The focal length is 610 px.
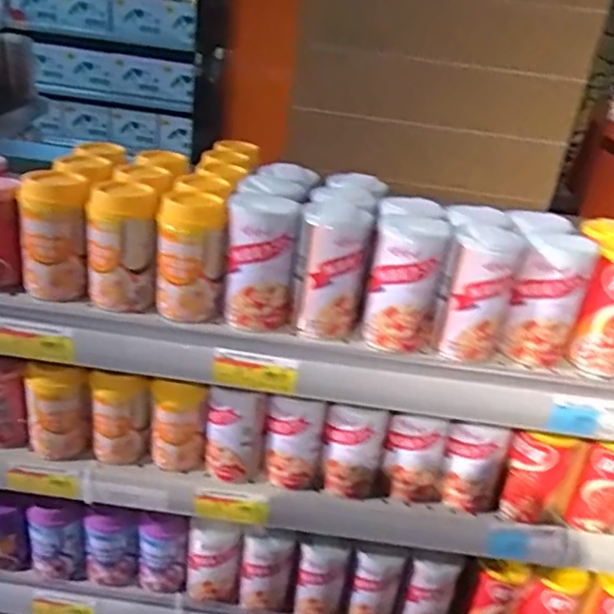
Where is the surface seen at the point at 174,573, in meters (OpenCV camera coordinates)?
(-0.165, 0.332, 0.755)

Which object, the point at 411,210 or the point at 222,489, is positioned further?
the point at 222,489

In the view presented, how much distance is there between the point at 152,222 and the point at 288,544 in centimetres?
40.2

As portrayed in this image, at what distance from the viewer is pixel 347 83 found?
1.038 meters

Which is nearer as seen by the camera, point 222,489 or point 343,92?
point 222,489

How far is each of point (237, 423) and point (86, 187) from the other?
28.1 cm

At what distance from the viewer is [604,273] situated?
548mm

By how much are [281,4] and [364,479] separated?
2.986 feet

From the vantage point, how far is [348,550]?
0.701m

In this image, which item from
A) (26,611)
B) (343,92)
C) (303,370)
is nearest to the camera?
(303,370)

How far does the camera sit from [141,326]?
591 millimetres

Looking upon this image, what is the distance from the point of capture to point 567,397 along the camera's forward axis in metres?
0.564

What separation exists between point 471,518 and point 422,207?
34.1 centimetres

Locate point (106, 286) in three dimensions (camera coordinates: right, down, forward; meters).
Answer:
(-0.191, -0.020, 0.579)

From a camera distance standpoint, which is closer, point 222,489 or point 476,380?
point 476,380

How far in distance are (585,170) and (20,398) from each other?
1.043 meters

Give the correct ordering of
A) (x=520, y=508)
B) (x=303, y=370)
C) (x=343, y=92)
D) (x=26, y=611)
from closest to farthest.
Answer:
(x=303, y=370), (x=520, y=508), (x=26, y=611), (x=343, y=92)

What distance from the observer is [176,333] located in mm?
590

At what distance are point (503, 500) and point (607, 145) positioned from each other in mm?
748

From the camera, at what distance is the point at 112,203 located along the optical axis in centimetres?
55.0

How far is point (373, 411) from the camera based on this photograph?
0.628 meters

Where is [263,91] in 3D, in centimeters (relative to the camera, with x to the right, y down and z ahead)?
(-8.6, -42.7, 120.4)

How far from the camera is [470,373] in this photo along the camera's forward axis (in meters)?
0.569
